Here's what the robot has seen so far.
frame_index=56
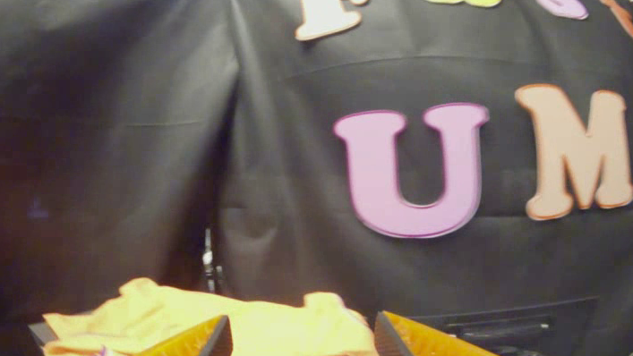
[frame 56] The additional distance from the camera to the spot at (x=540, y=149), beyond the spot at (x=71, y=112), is 71 millimeters.
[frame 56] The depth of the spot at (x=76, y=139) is 383 millimeters.
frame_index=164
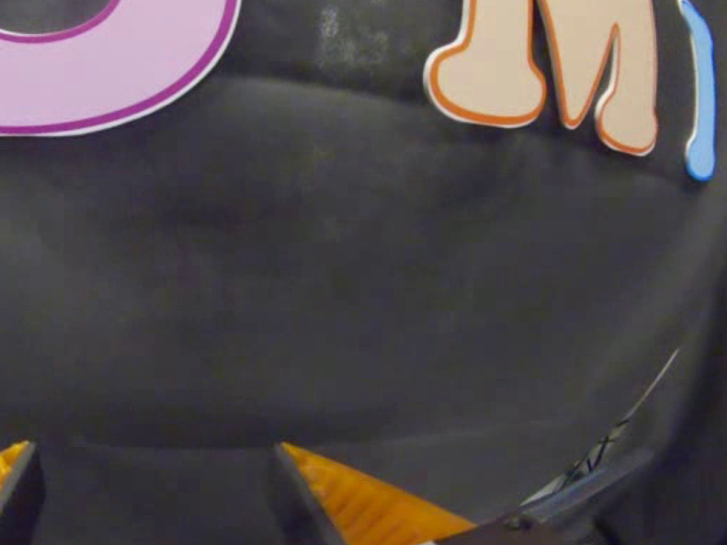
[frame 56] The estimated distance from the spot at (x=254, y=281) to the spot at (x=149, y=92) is 544 millimeters.
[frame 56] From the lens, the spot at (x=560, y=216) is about 422 millimeters away.
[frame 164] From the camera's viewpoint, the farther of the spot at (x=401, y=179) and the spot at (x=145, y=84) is the spot at (x=401, y=179).
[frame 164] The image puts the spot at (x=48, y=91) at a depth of 201 millimeters.
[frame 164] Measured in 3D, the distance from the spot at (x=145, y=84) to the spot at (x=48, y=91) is 58 millimeters.
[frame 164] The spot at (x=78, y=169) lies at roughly 233 millimeters from the camera.
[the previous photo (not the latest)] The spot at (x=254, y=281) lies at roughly 651 millimeters from the camera.
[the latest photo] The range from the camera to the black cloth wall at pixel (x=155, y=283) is 287 millimeters.
